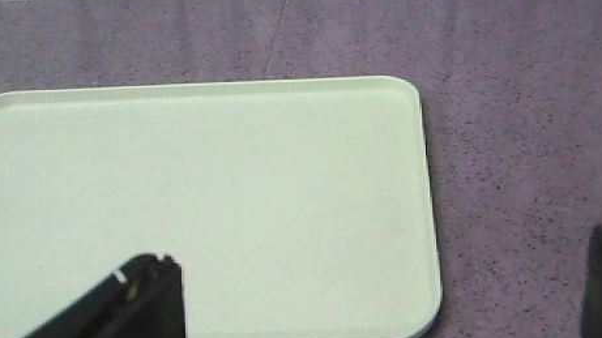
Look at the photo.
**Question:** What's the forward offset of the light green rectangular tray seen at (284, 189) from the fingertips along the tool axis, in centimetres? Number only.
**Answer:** 29.8

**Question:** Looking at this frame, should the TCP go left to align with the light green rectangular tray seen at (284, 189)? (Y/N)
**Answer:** Y

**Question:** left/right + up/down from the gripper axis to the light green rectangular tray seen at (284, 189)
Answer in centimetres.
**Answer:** left 6.1, down 13.0

